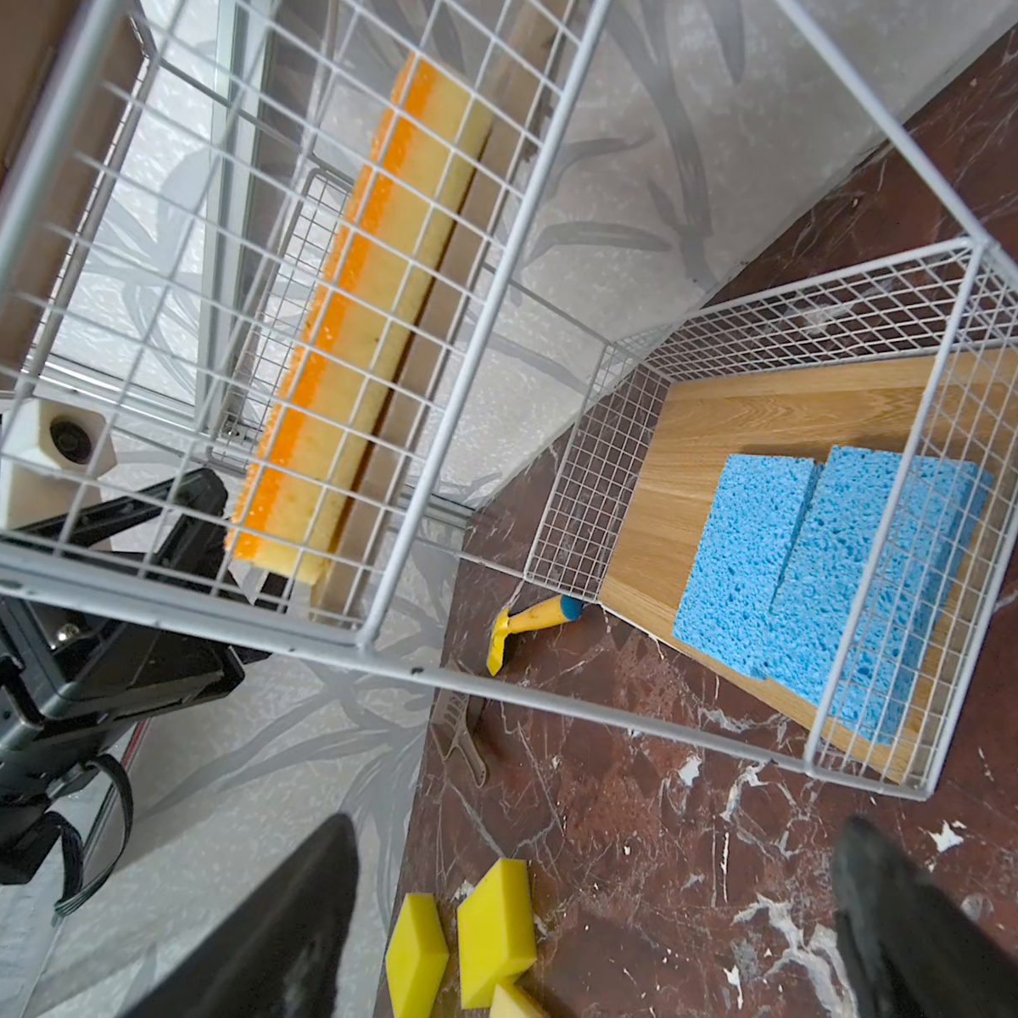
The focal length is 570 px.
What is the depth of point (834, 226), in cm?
40.8
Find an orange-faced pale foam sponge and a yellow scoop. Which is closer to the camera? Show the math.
Orange-faced pale foam sponge: pixel (311, 447), depth ≈ 12.6 cm
Yellow scoop: pixel (560, 609), depth ≈ 53.4 cm
Depths: 12.6 < 53.4
Answer: orange-faced pale foam sponge
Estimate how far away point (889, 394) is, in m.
0.310
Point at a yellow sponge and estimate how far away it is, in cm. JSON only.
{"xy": [492, 917], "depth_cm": 46.8}
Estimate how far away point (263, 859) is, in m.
0.724
